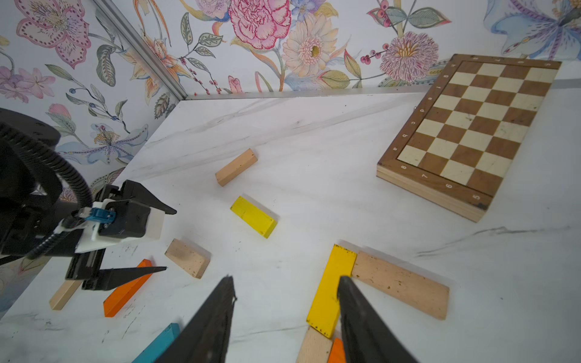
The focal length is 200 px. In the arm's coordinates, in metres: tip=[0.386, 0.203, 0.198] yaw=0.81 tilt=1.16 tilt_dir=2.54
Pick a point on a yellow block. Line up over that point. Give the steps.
Yellow block: pixel (323, 314)
Where the gripper would land: (339, 322)
Offset right in the picture ≈ -0.015 m
Offset up in the picture ≈ 0.007 m
Picture right, in the arm's axes = (cos(yaw), sin(yaw)) = (cos(0.81), sin(0.81)) = (0.689, 0.724)
Picture up, in the arm's axes = (-sin(yaw), cos(yaw)) = (-0.724, 0.689)
Move = offset right × picture right + offset up × picture up = -0.015 × (0.689, 0.724) + 0.007 × (-0.724, 0.689) = (-0.015, -0.006) m
Target = tip + move = (0.386, 0.203) + (-0.015, -0.006) = (0.371, 0.197) m
Distance to move = √((-0.015)² + (-0.006)²) = 0.016 m
Already lined up (within 0.02 m)? 0.016 < 0.02, so yes
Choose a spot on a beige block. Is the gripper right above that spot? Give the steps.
Beige block: pixel (188, 259)
Where the gripper would land: (339, 322)
Offset right in the picture ≈ -0.230 m
Offset up in the picture ≈ 0.083 m
Picture right, in the arm's axes = (cos(yaw), sin(yaw)) = (cos(0.81), sin(0.81)) = (0.689, 0.724)
Picture up, in the arm's axes = (-sin(yaw), cos(yaw)) = (-0.724, 0.689)
Move = offset right × picture right + offset up × picture up = -0.230 × (0.689, 0.724) + 0.083 × (-0.724, 0.689) = (-0.219, -0.109) m
Target = tip + move = (0.386, 0.203) + (-0.219, -0.109) = (0.167, 0.094) m
Distance to move = √((-0.219)² + (-0.109)²) = 0.245 m
Lined up (within 0.02 m)? 0.245 ≥ 0.02, so no
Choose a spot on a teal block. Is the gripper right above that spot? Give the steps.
Teal block: pixel (172, 328)
Where the gripper would land: (339, 322)
Offset right in the picture ≈ -0.230 m
Offset up in the picture ≈ -0.004 m
Picture right, in the arm's axes = (cos(yaw), sin(yaw)) = (cos(0.81), sin(0.81)) = (0.689, 0.724)
Picture up, in the arm's axes = (-sin(yaw), cos(yaw)) = (-0.724, 0.689)
Move = offset right × picture right + offset up × picture up = -0.230 × (0.689, 0.724) + (-0.004) × (-0.724, 0.689) = (-0.156, -0.169) m
Target = tip + move = (0.386, 0.203) + (-0.156, -0.169) = (0.230, 0.034) m
Distance to move = √((-0.156)² + (-0.169)²) = 0.230 m
Lined up (within 0.02 m)? 0.230 ≥ 0.02, so no
